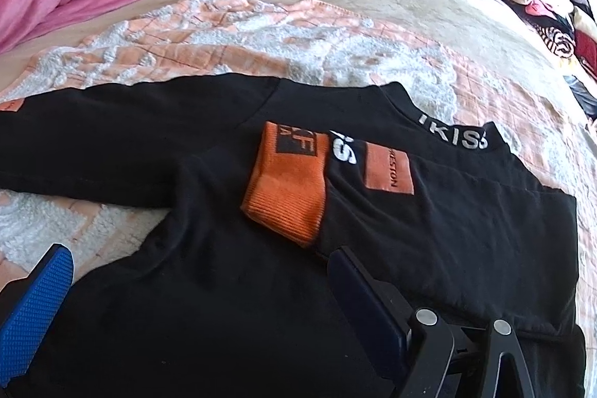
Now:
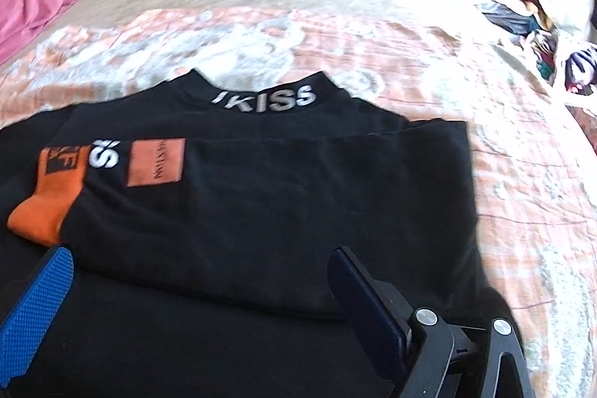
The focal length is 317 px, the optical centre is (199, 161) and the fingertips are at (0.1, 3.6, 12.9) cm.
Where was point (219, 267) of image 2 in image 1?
[454, 280]
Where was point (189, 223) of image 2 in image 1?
[431, 238]
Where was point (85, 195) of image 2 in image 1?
[332, 189]
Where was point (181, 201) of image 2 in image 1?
[421, 215]
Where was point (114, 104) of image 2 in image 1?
[322, 91]
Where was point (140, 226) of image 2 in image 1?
[390, 232]
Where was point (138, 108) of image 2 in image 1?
[352, 105]
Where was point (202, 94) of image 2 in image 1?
[408, 111]
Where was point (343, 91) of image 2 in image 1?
[506, 145]
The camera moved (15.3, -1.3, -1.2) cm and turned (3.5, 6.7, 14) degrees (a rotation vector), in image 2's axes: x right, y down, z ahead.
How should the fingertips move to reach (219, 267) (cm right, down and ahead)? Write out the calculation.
Same point in image 1: (454, 280)
Lens distortion: too large to triangulate
Depth by eye ≈ 17.3 cm
Right of the camera ≈ 1.1 cm
Down from the camera ≈ 6.0 cm
Offset = (right, down, depth) - fingertips = (1.1, 6.0, 17.3) - (0.1, 3.6, 12.9) = (1.0, 2.4, 4.4) cm
Between the fingers? no
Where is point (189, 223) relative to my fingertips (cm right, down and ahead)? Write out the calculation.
Same point in image 1: (431, 238)
Lens distortion: too large to triangulate
Depth by eye ≈ 19.2 cm
Right of the camera = (x - centre x) * depth / focal length = (189 - 199) * 19.2 / 317 = -0.6 cm
Down from the camera = (y - centre y) * depth / focal length = (223 - 161) * 19.2 / 317 = 3.8 cm
Offset = (right, down, depth) - fingertips = (-0.6, 3.8, 19.2) - (0.1, 3.6, 12.9) = (-0.7, 0.2, 6.3) cm
Between the fingers? no
